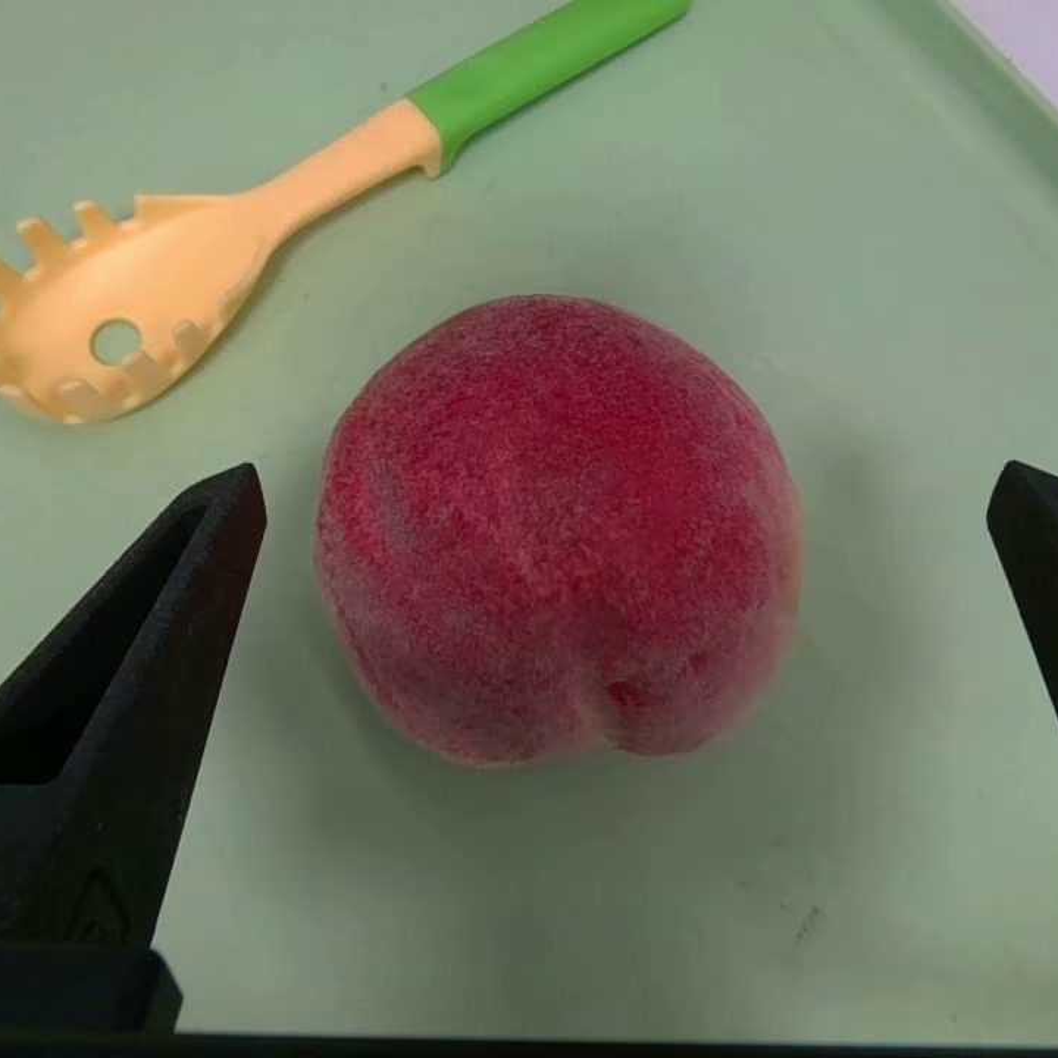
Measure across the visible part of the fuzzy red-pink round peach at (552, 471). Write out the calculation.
Physical size ≈ 6.1 cm
Opposite edges: (541, 296), (571, 749)
Size in pixels = √((571 − 541)² + (749 − 296)²) = 454 px
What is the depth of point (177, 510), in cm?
10.6
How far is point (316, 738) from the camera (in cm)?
16.9
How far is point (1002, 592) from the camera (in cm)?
18.8
